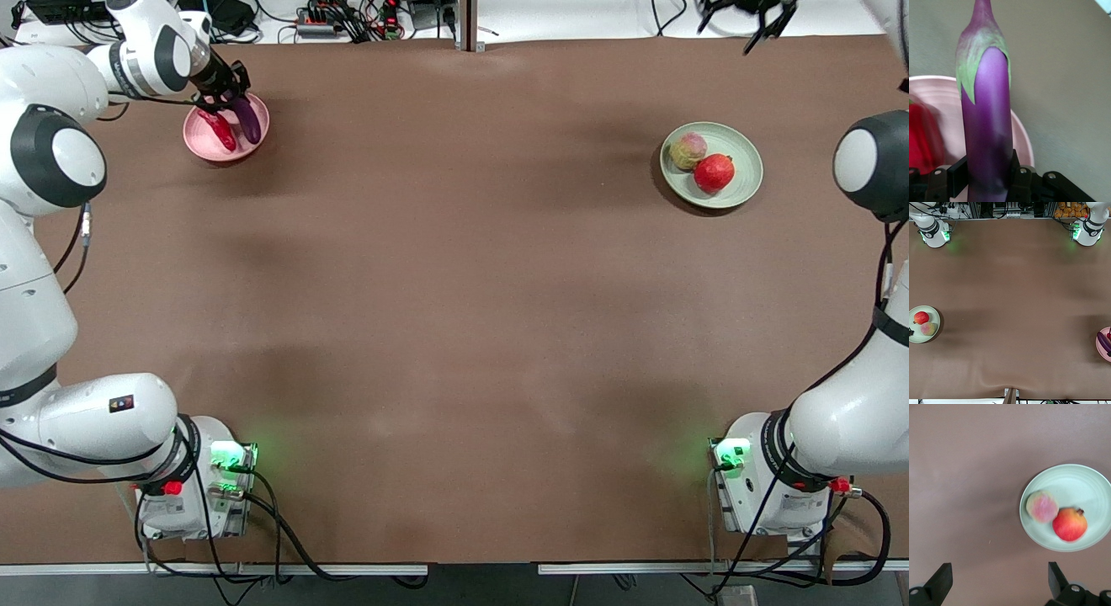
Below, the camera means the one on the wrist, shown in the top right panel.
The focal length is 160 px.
Determine whether the eggplant seen at (986,126) is located at a distance greater than 2 inches from the camera. True or false? True.
Tell me the distance from the viewpoint to the point at (982,163). Approximately 4.4 inches.
I'd like the distance from the camera to the point at (913,75). Approximately 6.5 inches.
Estimate how far the point at (1091,190) lies from the eggplant seen at (986,126) in the physical scene. Approximately 8.3 inches.
How far would I have to move to get from the point at (1031,143) to the point at (985,19) in a straight line? Approximately 6.0 inches.
